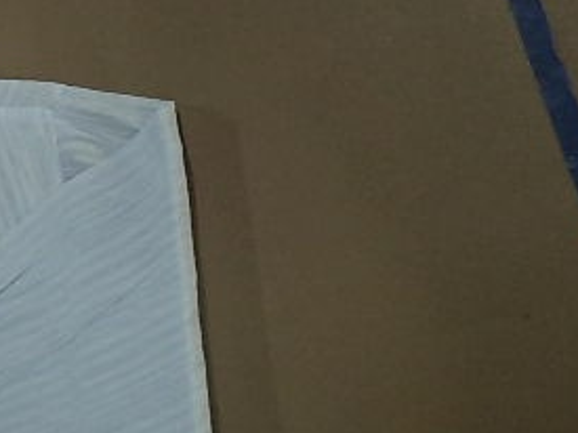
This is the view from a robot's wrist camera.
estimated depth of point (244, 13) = 364 mm
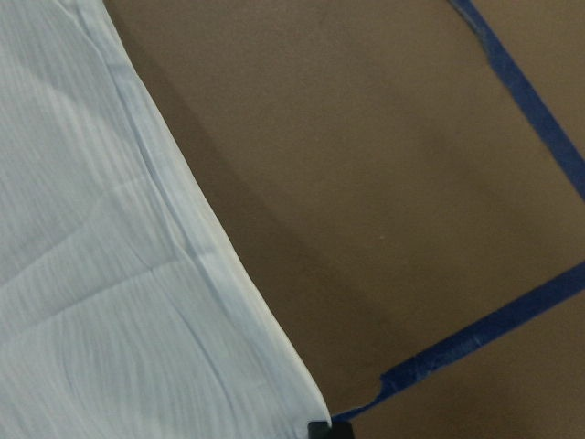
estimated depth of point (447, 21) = 201 mm
